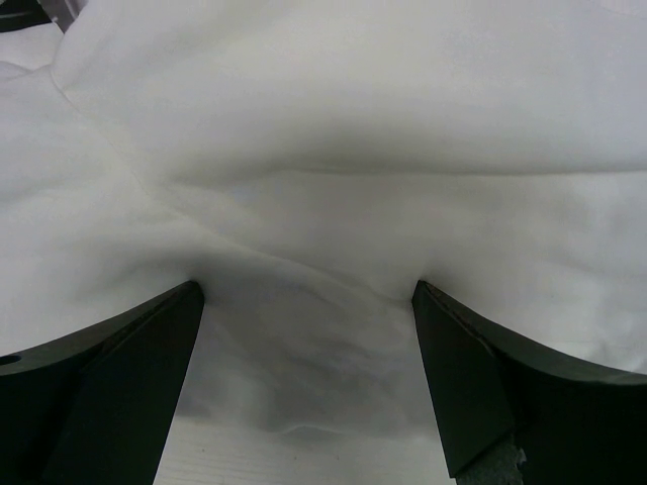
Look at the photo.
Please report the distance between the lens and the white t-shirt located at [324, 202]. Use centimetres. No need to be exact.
14 centimetres

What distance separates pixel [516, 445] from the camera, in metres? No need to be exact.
0.07 metres

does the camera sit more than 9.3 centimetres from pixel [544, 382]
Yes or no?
No

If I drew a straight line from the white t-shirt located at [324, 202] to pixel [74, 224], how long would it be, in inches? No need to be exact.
4 inches

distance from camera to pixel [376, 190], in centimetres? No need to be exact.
14 centimetres

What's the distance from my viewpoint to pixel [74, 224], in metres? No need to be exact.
0.14 metres

